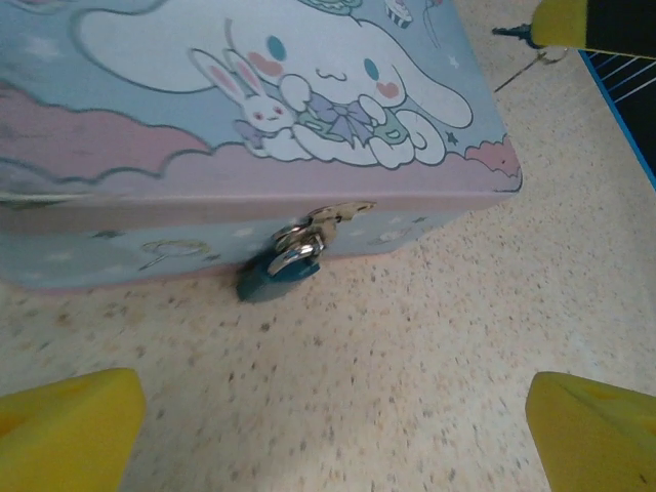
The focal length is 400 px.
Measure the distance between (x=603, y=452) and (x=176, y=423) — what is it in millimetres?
118

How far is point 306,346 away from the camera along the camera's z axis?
16.5cm

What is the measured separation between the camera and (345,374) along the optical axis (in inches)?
6.68

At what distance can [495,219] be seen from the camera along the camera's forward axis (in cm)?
27.2

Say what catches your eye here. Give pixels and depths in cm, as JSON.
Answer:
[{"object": "pale blue cartoon tin", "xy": [205, 134], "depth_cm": 8.7}, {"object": "small dark bluish padlock", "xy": [279, 275], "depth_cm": 14.0}]

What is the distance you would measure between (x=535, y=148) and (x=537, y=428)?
316mm

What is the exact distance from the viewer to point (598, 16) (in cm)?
15.3

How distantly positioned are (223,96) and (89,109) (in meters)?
0.029

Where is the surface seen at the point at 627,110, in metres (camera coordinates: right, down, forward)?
(0.410, -0.185, 0.539)

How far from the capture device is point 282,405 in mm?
151

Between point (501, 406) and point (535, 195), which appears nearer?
point (501, 406)

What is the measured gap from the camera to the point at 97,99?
0.077 m

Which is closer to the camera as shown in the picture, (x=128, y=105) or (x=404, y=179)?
(x=128, y=105)

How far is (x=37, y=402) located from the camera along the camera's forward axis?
2.87 inches

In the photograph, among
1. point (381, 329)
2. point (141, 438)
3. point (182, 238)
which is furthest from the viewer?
point (381, 329)

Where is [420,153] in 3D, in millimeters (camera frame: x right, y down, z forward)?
(29, -29, 127)

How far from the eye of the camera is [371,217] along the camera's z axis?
13.2 centimetres

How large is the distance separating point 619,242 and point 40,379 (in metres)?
0.440
